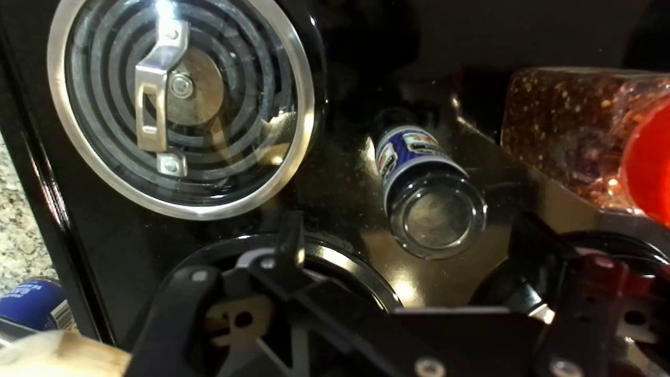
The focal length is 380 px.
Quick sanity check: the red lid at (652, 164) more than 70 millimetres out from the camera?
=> Yep.
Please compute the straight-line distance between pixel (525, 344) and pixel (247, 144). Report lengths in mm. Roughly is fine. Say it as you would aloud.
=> Two hundred twenty-three millimetres.
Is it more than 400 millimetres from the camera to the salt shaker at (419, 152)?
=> Nope.
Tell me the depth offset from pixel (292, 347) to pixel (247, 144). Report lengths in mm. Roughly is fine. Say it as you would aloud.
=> One hundred seventy-one millimetres.
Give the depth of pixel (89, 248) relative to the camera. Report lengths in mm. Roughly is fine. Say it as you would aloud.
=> Three hundred eighteen millimetres.
